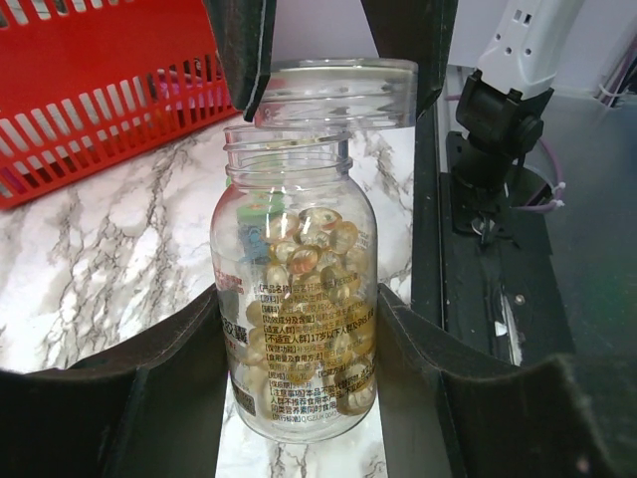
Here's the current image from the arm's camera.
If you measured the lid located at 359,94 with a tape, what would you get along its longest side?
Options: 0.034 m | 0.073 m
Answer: 0.034 m
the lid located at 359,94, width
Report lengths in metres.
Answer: 0.014 m
